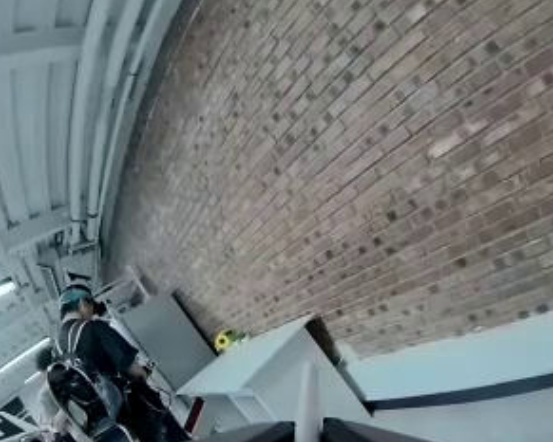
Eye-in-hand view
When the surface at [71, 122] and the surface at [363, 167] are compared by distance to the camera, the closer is the surface at [363, 167].
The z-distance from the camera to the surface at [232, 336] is 213 cm.
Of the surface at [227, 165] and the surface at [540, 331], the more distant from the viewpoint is the surface at [227, 165].
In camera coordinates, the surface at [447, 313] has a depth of 105 cm.
